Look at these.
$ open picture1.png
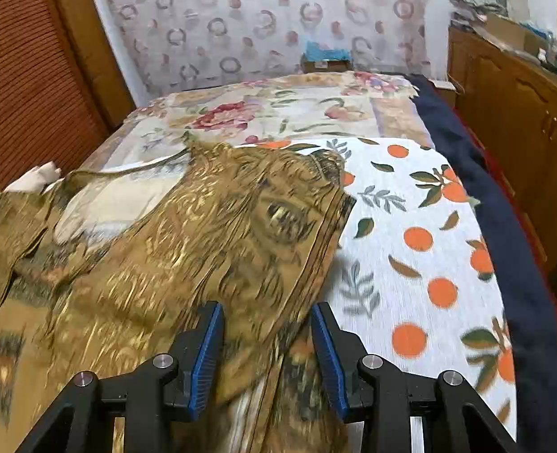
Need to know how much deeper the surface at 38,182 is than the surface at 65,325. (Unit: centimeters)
About 16.1 centimeters.

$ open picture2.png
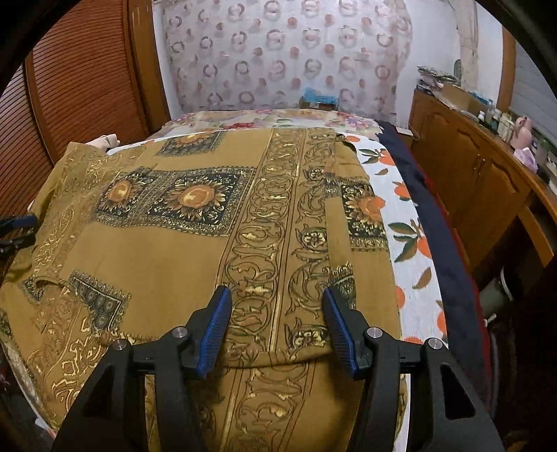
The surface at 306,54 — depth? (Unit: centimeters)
About 136.5 centimeters.

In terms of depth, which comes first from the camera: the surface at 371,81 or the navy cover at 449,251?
The navy cover at 449,251.

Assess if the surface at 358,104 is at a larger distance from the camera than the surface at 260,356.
Yes.

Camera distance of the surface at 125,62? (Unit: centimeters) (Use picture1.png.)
About 172.0 centimeters.

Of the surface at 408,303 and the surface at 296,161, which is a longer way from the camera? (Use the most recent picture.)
The surface at 296,161.

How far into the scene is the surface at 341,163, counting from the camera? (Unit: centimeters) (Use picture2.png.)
About 22.7 centimeters.

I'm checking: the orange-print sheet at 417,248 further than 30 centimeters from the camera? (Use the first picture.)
No.

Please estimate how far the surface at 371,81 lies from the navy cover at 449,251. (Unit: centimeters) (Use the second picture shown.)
About 173.2 centimeters.

